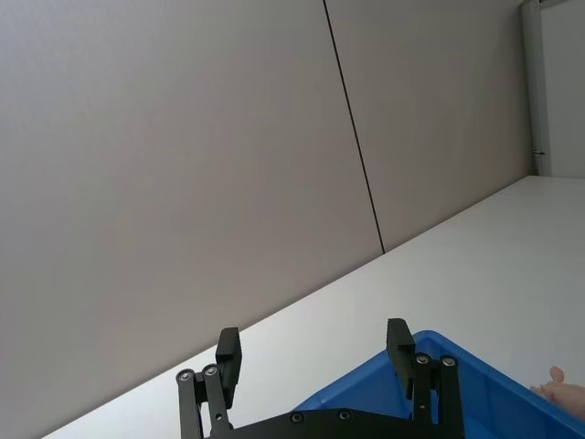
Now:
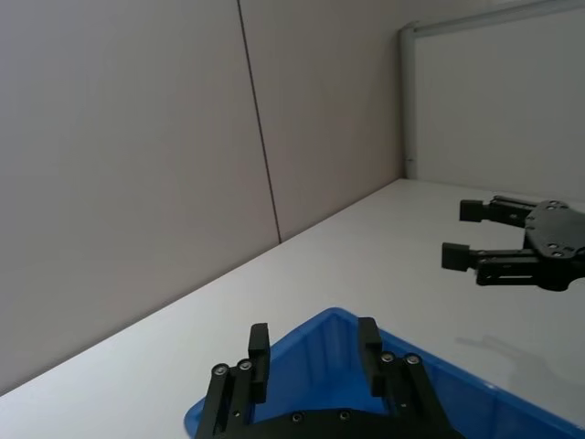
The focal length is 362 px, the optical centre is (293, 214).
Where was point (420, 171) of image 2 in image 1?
[555, 166]
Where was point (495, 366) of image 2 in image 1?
out of view
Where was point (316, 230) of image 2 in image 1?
[423, 238]
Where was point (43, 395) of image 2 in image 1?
[166, 387]
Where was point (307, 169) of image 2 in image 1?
[410, 174]
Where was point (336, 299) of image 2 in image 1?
[440, 318]
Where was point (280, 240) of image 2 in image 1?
[383, 250]
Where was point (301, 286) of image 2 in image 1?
[401, 301]
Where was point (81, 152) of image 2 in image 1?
[189, 176]
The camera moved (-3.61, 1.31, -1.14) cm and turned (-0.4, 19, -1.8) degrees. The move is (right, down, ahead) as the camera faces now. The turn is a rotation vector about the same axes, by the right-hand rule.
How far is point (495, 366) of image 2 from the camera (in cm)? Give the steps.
Same point in image 1: out of view, so can't triangulate
Estimated depth ~ 35.8 cm
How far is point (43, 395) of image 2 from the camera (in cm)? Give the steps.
Same point in image 1: (166, 387)
Lens distortion: small
Without the rotation = (166, 387) rotated by (0.4, -19, 1.8) degrees = (1, 412)
Parallax in x = 1 - 43 = -42 px
Pixels from centre = 1 - 293 = -292 px
Depth = (focal length * move right - pixels from centre * move ahead) / parallax = (362 * (-3.61) - (-292) * (-1.14)) / (-42) = (-1306.82 - 332.88) / (-42) = -1639.7 / (-42) = 39.0 cm
